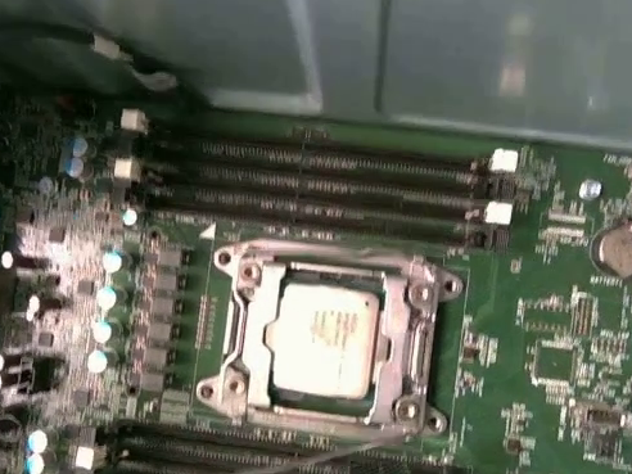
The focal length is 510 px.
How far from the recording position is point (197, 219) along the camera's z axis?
219 mm

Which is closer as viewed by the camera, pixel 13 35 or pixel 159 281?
pixel 13 35

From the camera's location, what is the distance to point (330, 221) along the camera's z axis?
0.695 ft

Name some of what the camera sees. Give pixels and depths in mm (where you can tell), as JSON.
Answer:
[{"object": "thin wire locking lever", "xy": [296, 463]}, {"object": "cpu cover", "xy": [414, 325], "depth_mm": 200}]

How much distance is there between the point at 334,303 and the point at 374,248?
28mm

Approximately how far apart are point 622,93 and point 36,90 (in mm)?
230

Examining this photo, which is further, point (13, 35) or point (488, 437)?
point (488, 437)

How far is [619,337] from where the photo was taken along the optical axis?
0.197 meters

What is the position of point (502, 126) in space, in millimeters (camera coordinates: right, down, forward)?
(75, -44, 202)

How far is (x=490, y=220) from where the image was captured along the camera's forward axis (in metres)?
0.191

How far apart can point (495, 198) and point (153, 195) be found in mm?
139

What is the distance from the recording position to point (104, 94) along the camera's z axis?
22.7cm

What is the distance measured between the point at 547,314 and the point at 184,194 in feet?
0.522

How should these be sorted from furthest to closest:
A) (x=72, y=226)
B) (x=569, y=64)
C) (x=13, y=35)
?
(x=72, y=226) → (x=13, y=35) → (x=569, y=64)

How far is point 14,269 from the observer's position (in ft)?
0.709

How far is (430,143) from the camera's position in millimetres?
212

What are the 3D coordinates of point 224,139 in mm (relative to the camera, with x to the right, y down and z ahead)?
(-39, -41, 220)

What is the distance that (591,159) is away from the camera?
206 mm
